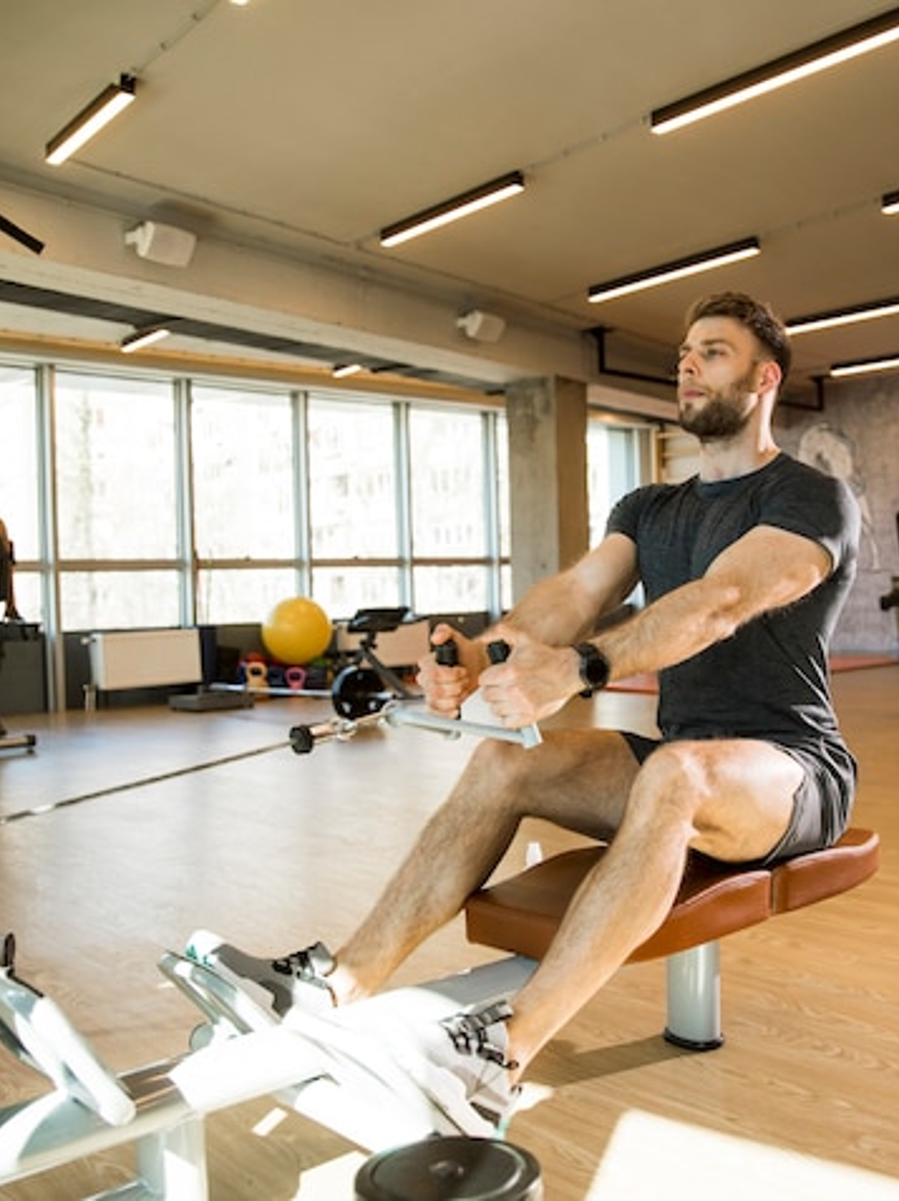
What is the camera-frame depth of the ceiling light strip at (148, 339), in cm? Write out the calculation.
Opposite edges: (119, 348), (170, 330)
Actual span across the line of sight ≈ 38.9 cm
Span in the image = √((170 − 119)² + (348 − 330)²) = 54 px
Focal length ≈ 1120 px
Depth = focal length × actual span / span in the image = 1120 × 38.9 / 54 = 806.8 cm
